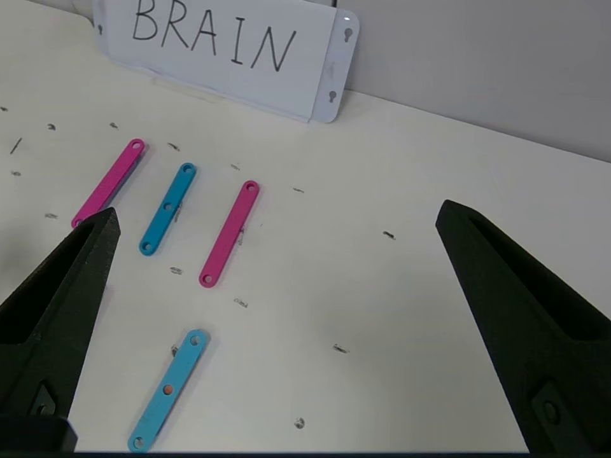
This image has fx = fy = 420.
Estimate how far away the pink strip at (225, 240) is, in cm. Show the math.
True size: about 12.9 cm
Opposite edges: (204, 286), (254, 181)
Apparent size = sqrt((254 - 204)^2 + (286 - 181)^2) = 116 px
Distance from the camera = focal length * true size / apparent size = 420 * 12.9 / 116 = 46.7 cm
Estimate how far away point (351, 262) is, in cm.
41.8
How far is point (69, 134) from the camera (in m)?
0.53
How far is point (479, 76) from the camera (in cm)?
41.5
